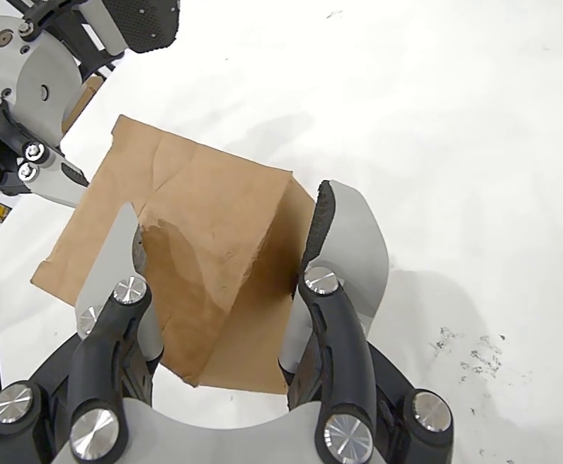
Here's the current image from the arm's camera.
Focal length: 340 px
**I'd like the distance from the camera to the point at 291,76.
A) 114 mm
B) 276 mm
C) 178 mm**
B) 276 mm

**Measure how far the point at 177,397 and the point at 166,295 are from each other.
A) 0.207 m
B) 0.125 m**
B) 0.125 m

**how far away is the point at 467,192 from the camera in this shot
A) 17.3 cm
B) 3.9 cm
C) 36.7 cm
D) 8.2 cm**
A) 17.3 cm

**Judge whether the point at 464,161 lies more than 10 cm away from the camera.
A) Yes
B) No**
A) Yes

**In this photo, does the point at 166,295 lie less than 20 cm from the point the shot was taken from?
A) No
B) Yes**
B) Yes

